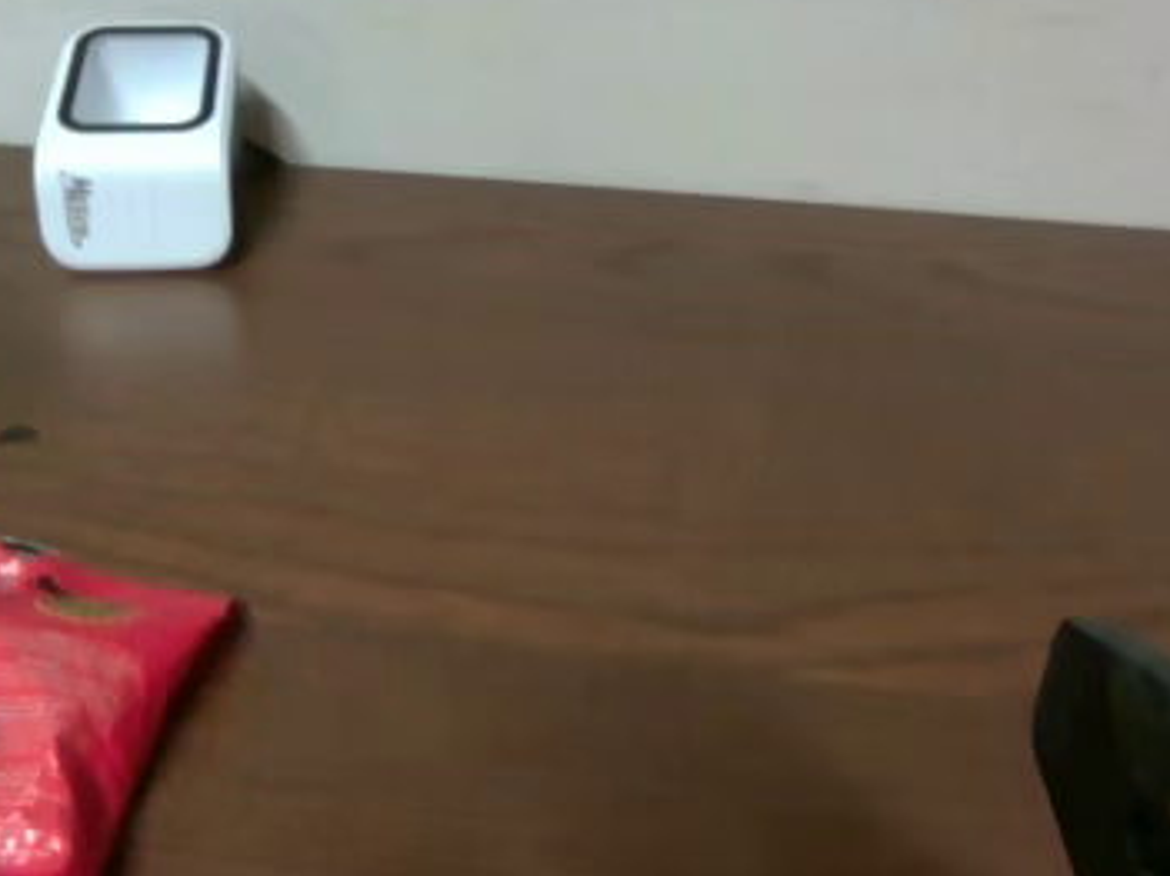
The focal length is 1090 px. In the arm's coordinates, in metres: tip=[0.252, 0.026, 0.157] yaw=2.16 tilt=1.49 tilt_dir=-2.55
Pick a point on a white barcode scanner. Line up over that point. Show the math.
White barcode scanner: at (135, 148)
Going straight down, the gripper lands: below the picture
Offset right in the picture: about -0.155 m
Offset up in the picture: about 0.391 m
Picture right, in the arm's axes = (cos(yaw), sin(yaw)) = (cos(2.16), sin(2.16)) = (-0.556, 0.831)
Picture up, in the arm's axes = (-sin(yaw), cos(yaw)) = (-0.831, -0.556)
Move = offset right * picture right + offset up * picture up = -0.155 * (-0.556, 0.831) + 0.391 * (-0.831, -0.556) = (-0.239, -0.346) m
Target = tip + move = (0.252, 0.026) + (-0.239, -0.346) = (0.013, -0.320) m
Distance to move = sqrt((-0.239)^2 + (-0.346)^2) = 0.421 m
Lined up before the move (within 0.02 m)? 0.421 >= 0.02, so no
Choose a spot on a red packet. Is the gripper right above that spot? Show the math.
Red packet: at (68, 647)
Going straight down, the gripper lands: below the picture
Offset right in the picture: about -0.102 m
Offset up in the picture: about 0.130 m
Picture right, in the arm's axes = (cos(yaw), sin(yaw)) = (cos(2.16), sin(2.16)) = (-0.556, 0.831)
Picture up, in the arm's axes = (-sin(yaw), cos(yaw)) = (-0.831, -0.556)
Move = offset right * picture right + offset up * picture up = -0.102 * (-0.556, 0.831) + 0.130 * (-0.831, -0.556) = (-0.051, -0.157) m
Target = tip + move = (0.252, 0.026) + (-0.051, -0.157) = (0.201, -0.131) m
Distance to move = sqrt((-0.051)^2 + (-0.157)^2) = 0.165 m
Lined up (within 0.02 m)? 0.165 >= 0.02, so no
